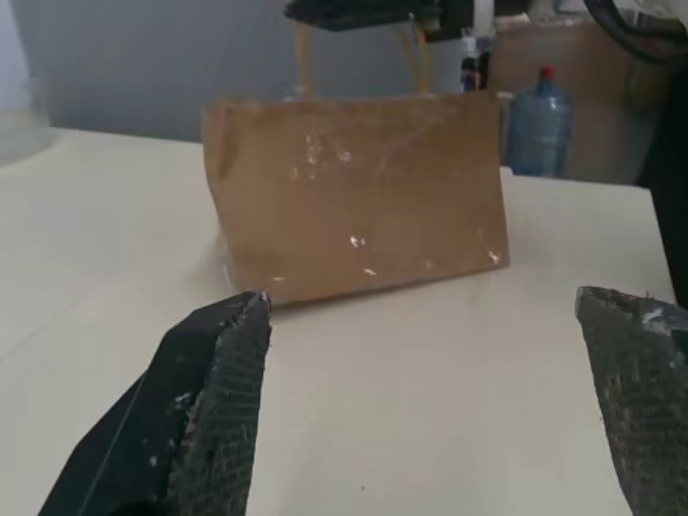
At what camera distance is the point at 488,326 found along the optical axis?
38.3 cm

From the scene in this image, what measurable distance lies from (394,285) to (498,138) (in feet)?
0.41

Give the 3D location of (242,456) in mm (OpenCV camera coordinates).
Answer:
(-13, 27, 83)

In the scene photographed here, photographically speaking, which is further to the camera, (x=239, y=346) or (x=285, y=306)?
(x=285, y=306)

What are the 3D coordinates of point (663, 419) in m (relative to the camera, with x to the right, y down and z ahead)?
(0.039, 0.020, 0.072)

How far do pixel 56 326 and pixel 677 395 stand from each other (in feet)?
1.32

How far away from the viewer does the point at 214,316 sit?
85mm

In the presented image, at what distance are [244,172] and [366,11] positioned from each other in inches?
4.85

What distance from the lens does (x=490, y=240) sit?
0.43 metres

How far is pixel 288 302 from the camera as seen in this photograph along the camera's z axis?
1.368ft

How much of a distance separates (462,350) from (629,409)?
0.935ft

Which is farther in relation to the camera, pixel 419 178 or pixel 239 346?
pixel 419 178

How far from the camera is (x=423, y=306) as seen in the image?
0.41m

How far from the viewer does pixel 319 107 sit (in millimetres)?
395

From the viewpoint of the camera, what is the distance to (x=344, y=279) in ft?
1.32

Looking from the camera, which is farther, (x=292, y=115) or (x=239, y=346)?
(x=292, y=115)

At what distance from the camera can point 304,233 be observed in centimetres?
39.6

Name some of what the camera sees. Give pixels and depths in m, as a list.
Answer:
- bag [354, 191]: 0.406 m
